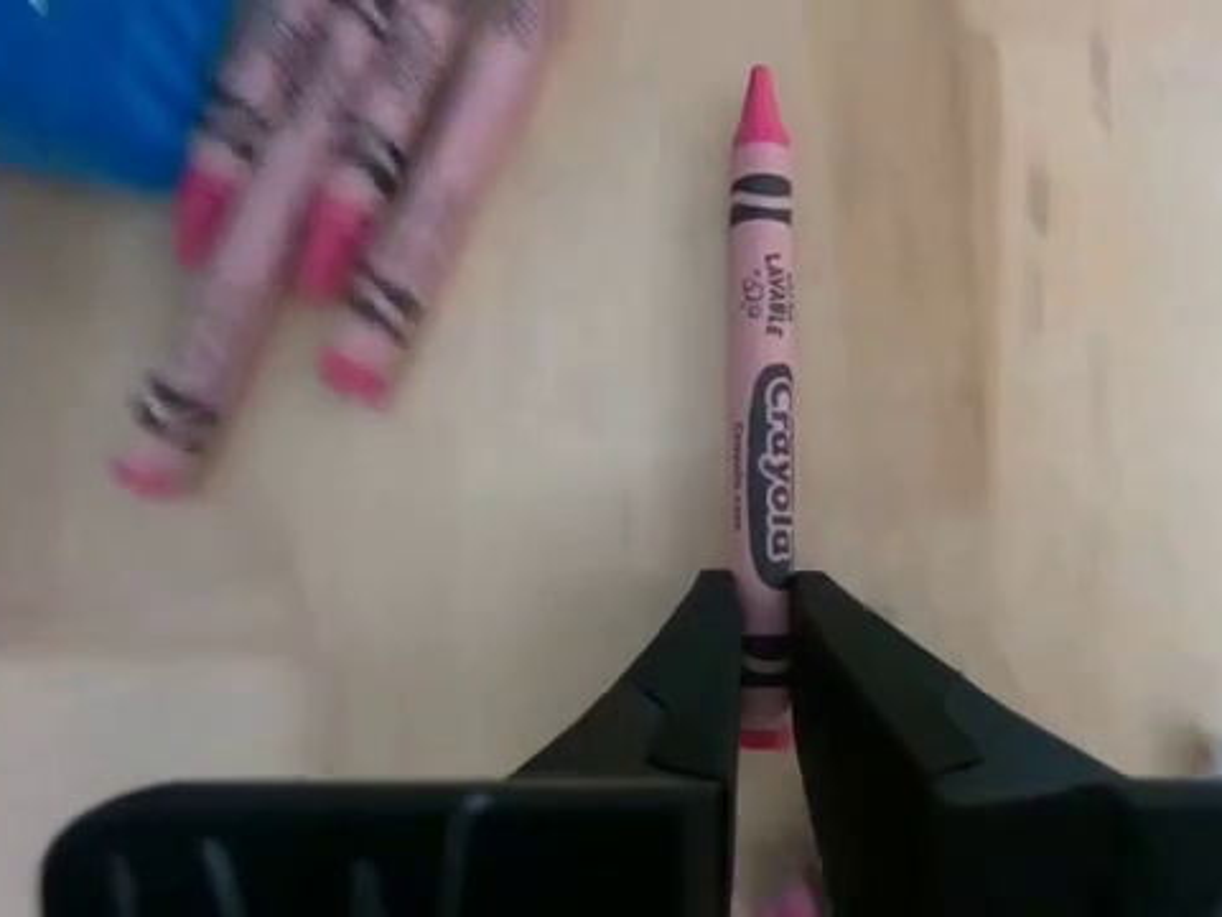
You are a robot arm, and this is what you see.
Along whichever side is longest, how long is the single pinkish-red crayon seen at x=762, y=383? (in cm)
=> 9
